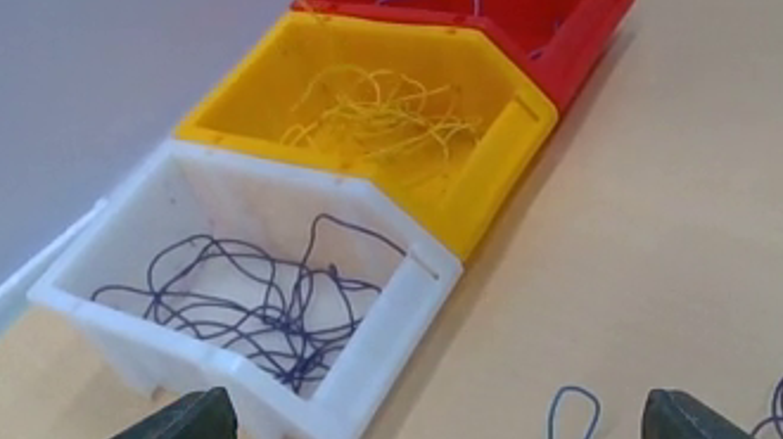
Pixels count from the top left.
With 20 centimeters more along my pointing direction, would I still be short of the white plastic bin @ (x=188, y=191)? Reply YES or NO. YES
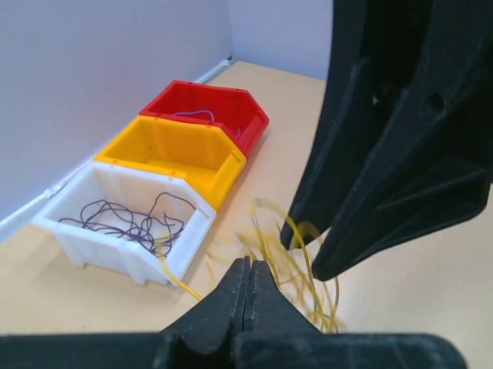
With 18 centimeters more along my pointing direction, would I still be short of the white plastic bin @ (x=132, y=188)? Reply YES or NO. YES
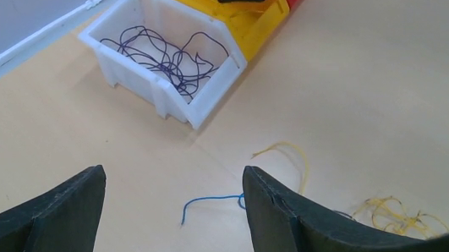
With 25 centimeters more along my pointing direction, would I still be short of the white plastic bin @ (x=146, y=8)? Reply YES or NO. YES
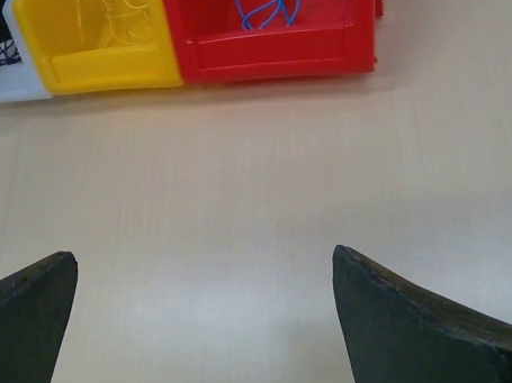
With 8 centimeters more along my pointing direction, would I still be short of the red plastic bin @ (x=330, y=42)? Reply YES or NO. YES
